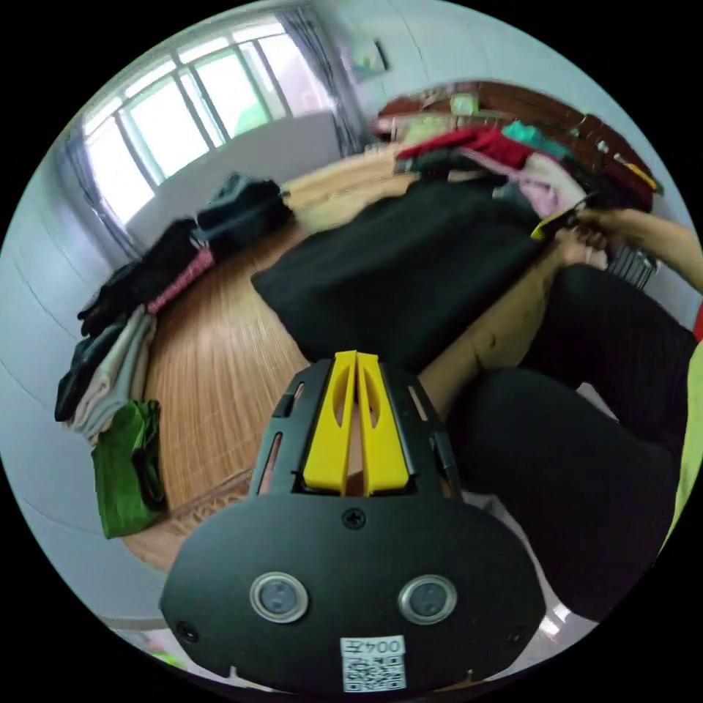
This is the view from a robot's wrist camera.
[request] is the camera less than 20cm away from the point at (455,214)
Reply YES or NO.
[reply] NO
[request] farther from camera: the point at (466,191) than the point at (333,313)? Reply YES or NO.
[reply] YES
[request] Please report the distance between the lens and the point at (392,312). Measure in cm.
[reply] 28.4cm
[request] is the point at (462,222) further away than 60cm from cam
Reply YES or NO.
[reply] NO
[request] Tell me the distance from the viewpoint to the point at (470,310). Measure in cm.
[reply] 27.1cm
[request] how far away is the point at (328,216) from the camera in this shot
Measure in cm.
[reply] 65.9cm
